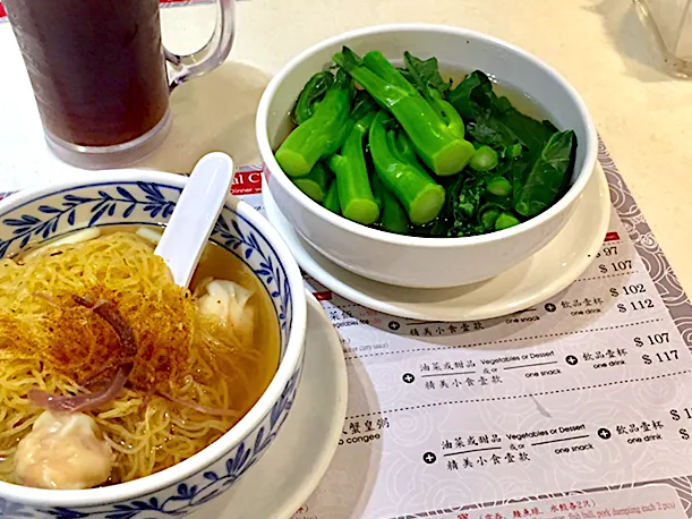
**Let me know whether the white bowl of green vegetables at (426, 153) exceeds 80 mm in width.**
yes

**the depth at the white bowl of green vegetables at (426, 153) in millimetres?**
529 mm

